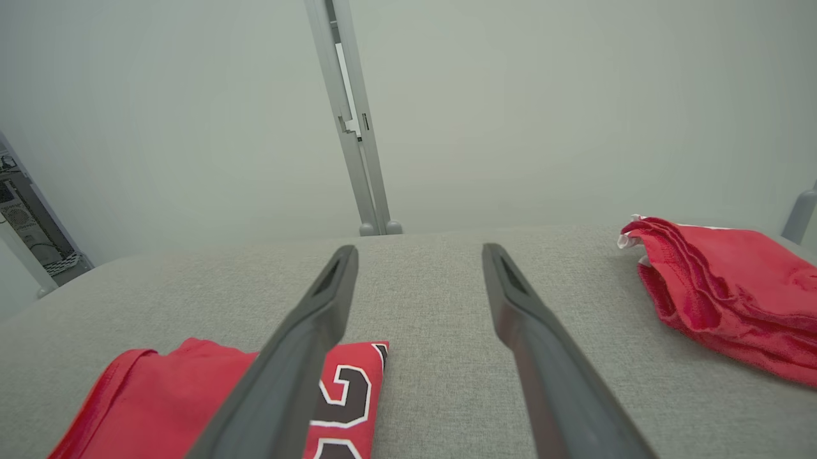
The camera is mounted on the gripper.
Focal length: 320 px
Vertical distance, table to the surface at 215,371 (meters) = 0.041
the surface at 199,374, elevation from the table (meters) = 0.042
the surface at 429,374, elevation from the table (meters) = 0.000
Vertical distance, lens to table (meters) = 0.203
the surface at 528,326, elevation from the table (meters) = 0.145
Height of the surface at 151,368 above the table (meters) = 0.043
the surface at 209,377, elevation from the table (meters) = 0.041
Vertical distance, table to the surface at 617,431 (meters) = 0.142
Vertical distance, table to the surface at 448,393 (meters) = 0.000
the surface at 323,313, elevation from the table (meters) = 0.152
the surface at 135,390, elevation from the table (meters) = 0.037
